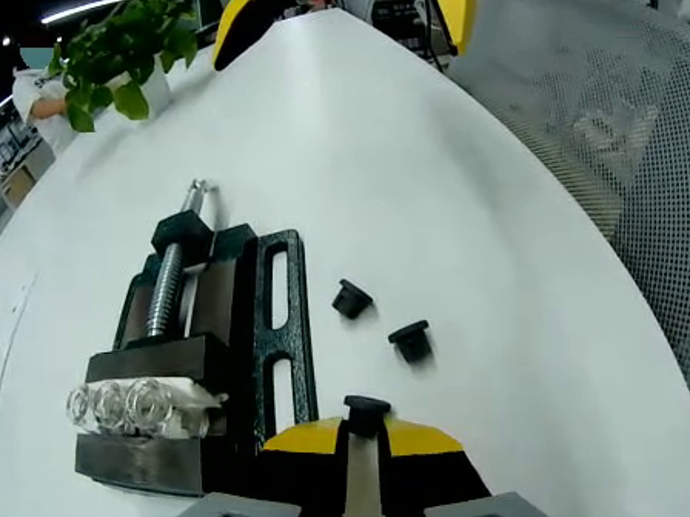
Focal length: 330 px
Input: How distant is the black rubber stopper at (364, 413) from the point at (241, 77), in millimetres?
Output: 656 millimeters
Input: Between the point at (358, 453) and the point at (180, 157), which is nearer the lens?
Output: the point at (358, 453)
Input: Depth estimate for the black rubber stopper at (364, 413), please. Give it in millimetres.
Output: 117 millimeters
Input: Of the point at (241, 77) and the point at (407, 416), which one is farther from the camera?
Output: the point at (241, 77)
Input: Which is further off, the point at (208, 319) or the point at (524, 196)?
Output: the point at (524, 196)
